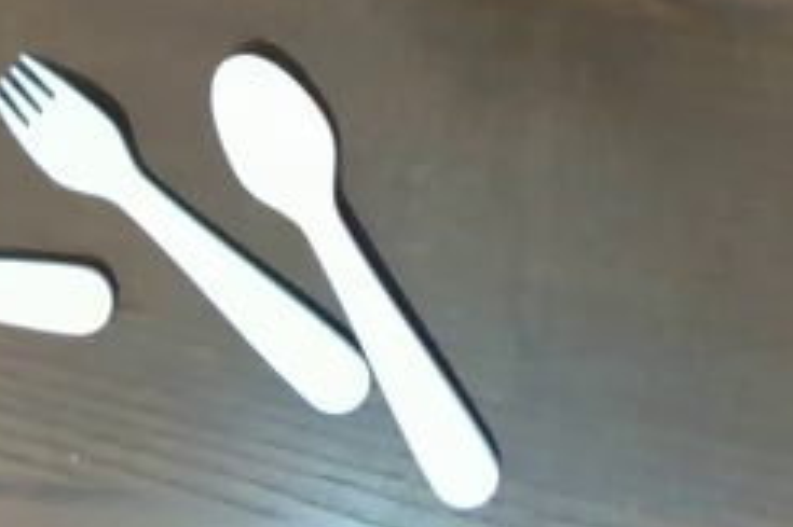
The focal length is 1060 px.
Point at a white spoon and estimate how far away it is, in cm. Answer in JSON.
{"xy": [270, 118], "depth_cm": 33.9}
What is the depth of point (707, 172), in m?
0.34
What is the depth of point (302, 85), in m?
0.34
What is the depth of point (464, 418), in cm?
33.5
